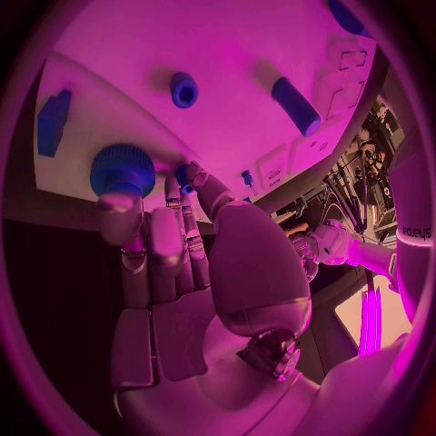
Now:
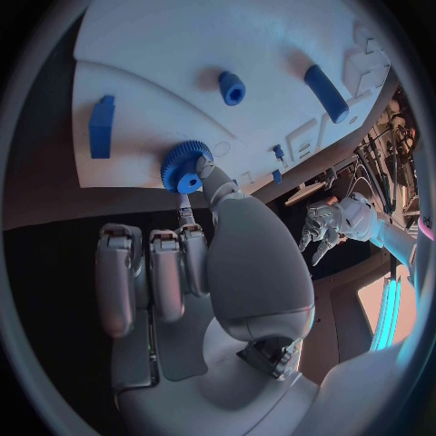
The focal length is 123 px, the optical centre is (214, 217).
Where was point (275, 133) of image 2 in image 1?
[243, 157]
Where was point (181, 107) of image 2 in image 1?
[135, 113]
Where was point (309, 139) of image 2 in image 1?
[279, 166]
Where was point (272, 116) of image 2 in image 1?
[238, 135]
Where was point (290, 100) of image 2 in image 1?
[257, 117]
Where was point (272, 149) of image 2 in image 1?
[241, 174]
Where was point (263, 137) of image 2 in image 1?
[229, 159]
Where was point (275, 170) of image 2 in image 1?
[245, 197]
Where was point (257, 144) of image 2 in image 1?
[223, 168]
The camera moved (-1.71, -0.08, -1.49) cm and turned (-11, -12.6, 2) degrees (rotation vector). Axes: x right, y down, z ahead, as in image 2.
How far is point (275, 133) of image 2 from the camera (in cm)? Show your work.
Match in image 1: (243, 157)
Lens distortion: too large to triangulate
Estimated depth ≈ 13.4 cm
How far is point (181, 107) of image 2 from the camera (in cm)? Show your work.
Match in image 1: (135, 113)
Lens distortion: too large to triangulate
Estimated depth ≈ 7.3 cm
